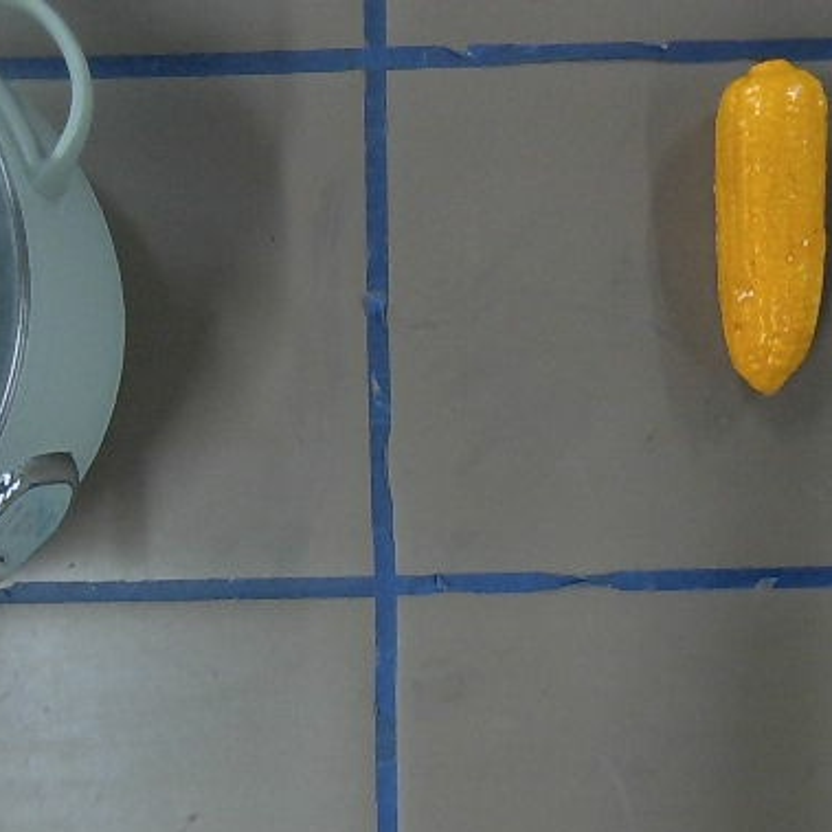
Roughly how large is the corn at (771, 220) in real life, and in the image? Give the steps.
Real size ≈ 13.7 cm
Edge pixels: (771, 62), (771, 394)
Size in the image = 394 - 62 = 332 px
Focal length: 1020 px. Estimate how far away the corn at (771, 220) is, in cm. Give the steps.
Distance from the camera = focal length * real size / size in the image = 1020 * 13.7 / 332 = 42.1 cm
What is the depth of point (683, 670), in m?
0.480
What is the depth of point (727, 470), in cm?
47.1
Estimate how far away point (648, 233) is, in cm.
46.1
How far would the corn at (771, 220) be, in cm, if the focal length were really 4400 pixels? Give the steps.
Distance from the camera = focal length * real size / size in the image = 4400 * 13.7 / 332 = 181.6 cm
